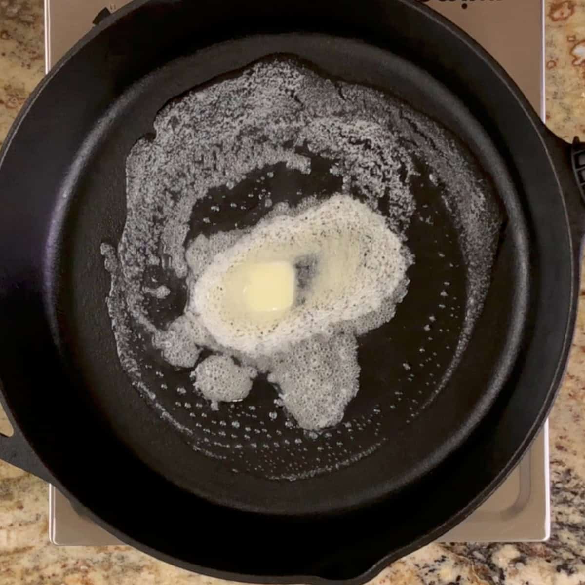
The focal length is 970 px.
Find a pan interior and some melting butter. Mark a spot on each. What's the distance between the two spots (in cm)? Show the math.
Pan interior: pixel (391, 354), depth ≈ 52.1 cm
Melting butter: pixel (263, 286), depth ≈ 51.9 cm
Difference across the image ≈ 7.8 cm
Depth difference = 52.1 - 51.9 = 0.2 cm
Distance = √(difference across the image² + depth difference²) = √(7.8² + 0.2²) = 7.8 cm
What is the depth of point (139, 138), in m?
0.526
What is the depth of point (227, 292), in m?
0.522
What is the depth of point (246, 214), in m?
0.521
